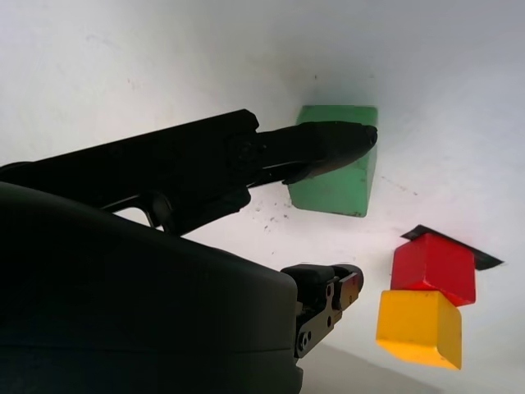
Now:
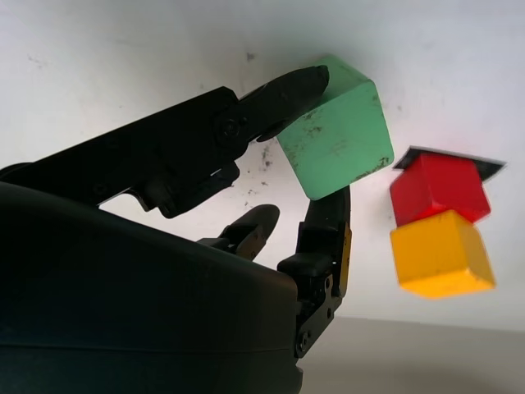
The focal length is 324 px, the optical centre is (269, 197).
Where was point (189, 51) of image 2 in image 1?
[254, 105]
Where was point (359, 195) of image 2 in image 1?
[366, 248]
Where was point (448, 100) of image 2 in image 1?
[459, 199]
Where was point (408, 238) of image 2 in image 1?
[395, 302]
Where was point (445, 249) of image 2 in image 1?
[422, 323]
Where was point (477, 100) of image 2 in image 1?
[484, 206]
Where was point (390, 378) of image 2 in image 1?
out of view
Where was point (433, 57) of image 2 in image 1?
[453, 165]
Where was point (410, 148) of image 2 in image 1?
[419, 225]
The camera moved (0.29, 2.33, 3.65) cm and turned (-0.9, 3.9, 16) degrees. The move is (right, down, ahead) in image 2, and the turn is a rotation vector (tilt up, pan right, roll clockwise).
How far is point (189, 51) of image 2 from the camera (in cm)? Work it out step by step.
Same point in image 1: (254, 105)
Lens distortion: small
Without the rotation = (254, 105) rotated by (0.9, -3.9, -16) degrees = (206, 110)
Disparity in y = 110 - 51 = 59 px
Pixels from centre = 110 - 197 = -87 px
Depth = (focal length × move down - pixels from centre × move ahead) / disparity = (324 × 2.33 - (-87) × 3.65) / 59 = (754.92 - (-317.55)) / 59 = 1072.47 / 59 = 18.2 cm
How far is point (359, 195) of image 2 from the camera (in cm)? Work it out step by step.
Same point in image 1: (366, 248)
Lens distortion: small
Without the rotation = (366, 248) rotated by (0.9, -3.9, -16) degrees = (352, 217)
Disparity in y = 217 - 195 = 22 px
Pixels from centre = 217 - 197 = 20 px
Depth = (focal length × move down - pixels from centre × move ahead) / disparity = (324 × 2.33 - 20 × 3.65) / 22 = (754.92 - 73) / 22 = 681.92 / 22 = 31.0 cm
